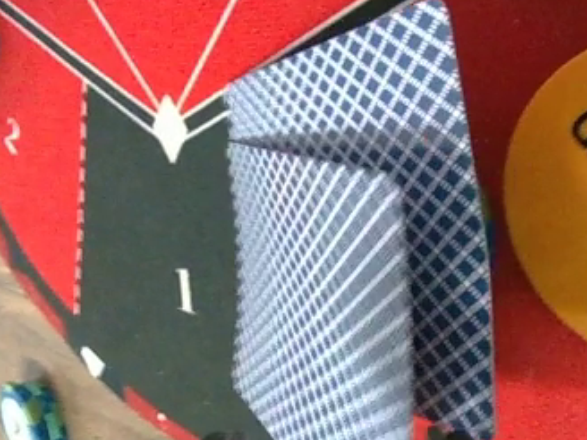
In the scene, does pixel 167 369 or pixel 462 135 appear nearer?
pixel 462 135

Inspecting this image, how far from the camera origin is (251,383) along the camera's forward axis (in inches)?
6.80

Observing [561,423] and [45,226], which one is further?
[45,226]

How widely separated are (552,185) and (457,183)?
1.5 centimetres

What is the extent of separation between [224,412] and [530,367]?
4.02 inches

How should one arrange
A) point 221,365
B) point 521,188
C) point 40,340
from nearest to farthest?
point 521,188
point 221,365
point 40,340

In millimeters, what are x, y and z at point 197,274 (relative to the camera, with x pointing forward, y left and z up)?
(192, 26, -15)

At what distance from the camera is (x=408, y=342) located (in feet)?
0.342

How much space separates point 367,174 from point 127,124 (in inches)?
4.36

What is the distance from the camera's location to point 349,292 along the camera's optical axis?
4.64 inches

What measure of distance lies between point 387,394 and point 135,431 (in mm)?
161

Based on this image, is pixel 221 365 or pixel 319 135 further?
pixel 221 365

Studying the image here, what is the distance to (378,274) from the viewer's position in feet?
0.358

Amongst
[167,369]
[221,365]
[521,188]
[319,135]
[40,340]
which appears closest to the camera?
[521,188]

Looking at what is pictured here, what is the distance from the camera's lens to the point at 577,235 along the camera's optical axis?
0.347ft

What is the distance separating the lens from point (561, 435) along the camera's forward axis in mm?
118

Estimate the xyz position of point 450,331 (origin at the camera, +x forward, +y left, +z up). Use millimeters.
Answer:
(112, -25, -18)

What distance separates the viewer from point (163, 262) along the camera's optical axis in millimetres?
204

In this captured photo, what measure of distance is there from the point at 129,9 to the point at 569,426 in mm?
148

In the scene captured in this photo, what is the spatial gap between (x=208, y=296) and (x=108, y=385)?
0.271ft

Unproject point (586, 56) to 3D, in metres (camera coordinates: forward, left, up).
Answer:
(0.100, -0.043, 0.024)

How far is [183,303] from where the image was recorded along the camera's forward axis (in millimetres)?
201

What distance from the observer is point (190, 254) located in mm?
193
